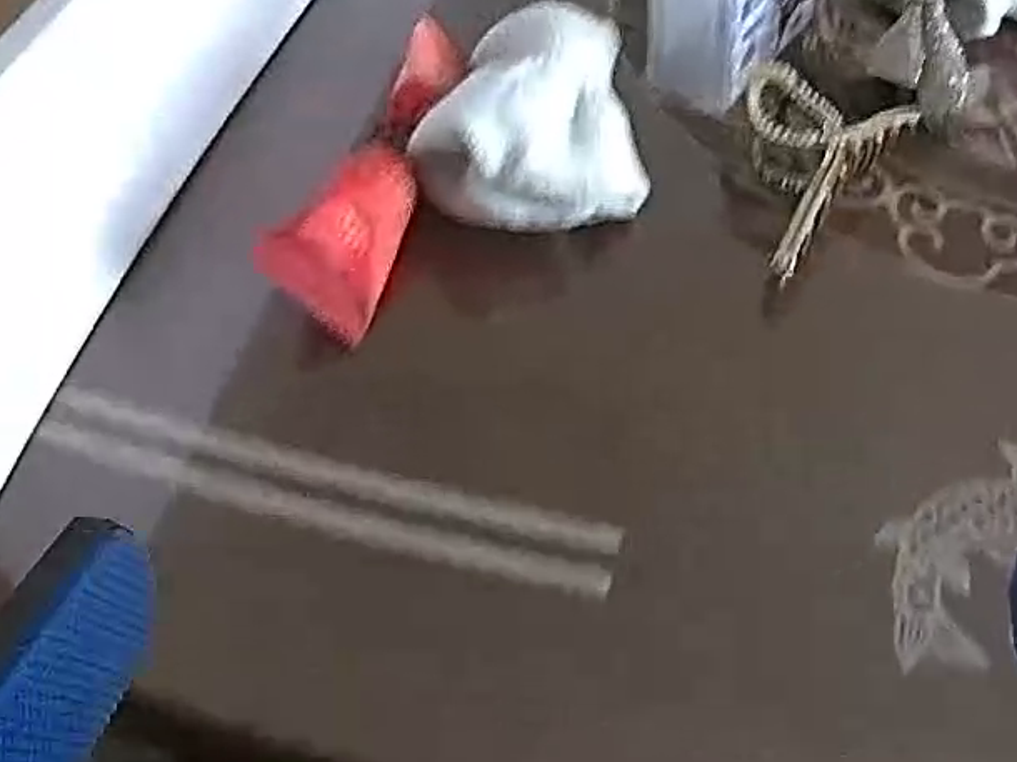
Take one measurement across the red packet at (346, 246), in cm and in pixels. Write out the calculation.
Actual size ≈ 5.6 cm
Edges: (299, 302), (411, 172)
Size in the image = √((411 − 299)² + (302 − 172)²) = 172 px
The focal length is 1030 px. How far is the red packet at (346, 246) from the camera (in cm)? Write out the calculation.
Depth = focal length × actual size ÷ size in the image = 1030 × 5.6 ÷ 172 = 33.5 cm
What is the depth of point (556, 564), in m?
0.264
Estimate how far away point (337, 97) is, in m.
0.398
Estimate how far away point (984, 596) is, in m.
0.256
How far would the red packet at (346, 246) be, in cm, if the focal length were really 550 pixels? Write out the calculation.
Depth = focal length × actual size ÷ size in the image = 550 × 5.6 ÷ 172 = 17.9 cm
